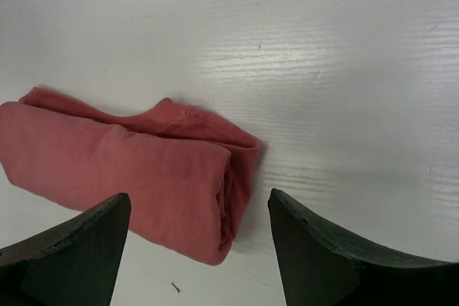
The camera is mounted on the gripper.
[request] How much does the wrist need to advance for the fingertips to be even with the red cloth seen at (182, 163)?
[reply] Approx. 51 millimeters
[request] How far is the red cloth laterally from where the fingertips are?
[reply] Left: 13 millimeters
